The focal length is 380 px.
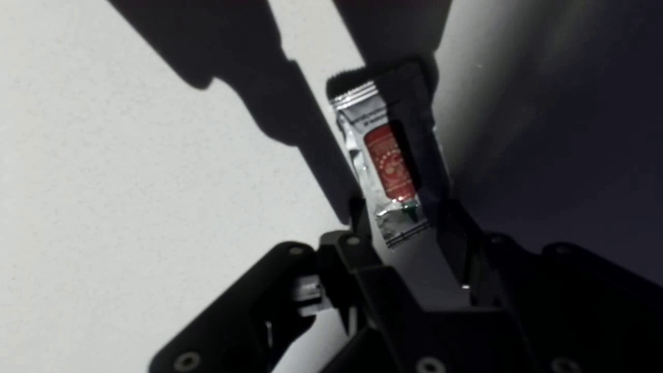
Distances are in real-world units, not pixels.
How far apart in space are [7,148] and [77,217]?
3.6 centimetres

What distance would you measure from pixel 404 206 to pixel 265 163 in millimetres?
62

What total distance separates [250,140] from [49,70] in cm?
7.2

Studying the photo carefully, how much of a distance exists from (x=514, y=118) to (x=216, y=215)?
134 millimetres

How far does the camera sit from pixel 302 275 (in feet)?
0.379

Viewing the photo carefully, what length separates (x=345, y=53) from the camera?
0.139 metres

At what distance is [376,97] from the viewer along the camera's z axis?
0.144 meters

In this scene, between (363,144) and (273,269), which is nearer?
(273,269)

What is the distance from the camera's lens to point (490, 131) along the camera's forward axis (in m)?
0.160

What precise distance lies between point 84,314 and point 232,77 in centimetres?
14.6

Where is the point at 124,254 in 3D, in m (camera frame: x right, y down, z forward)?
(-0.096, 0.031, 0.176)

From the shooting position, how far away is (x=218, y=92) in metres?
0.142

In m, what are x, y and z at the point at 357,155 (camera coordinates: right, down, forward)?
(0.010, -0.013, 0.152)

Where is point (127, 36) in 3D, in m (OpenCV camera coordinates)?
(-0.070, -0.052, 0.130)

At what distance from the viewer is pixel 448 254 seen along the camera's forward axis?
0.166 metres

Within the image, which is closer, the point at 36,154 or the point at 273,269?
the point at 273,269

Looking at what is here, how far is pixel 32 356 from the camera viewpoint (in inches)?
7.90

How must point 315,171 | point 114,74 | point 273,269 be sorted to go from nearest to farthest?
1. point 273,269
2. point 114,74
3. point 315,171

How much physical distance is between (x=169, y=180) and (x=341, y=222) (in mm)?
77

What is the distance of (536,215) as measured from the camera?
0.185 meters

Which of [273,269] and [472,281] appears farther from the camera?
[472,281]

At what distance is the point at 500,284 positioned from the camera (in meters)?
0.101

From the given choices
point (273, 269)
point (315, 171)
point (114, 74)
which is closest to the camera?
point (273, 269)
